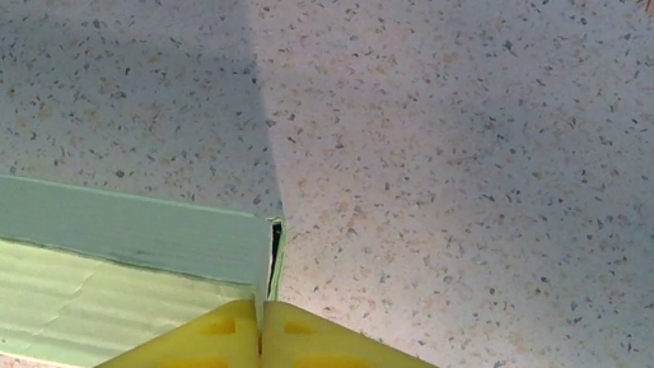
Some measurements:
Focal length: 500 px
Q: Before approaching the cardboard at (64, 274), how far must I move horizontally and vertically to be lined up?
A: left 4.2 centimetres, up 0.1 centimetres
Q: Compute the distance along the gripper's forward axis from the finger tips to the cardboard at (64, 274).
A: about 1.4 centimetres
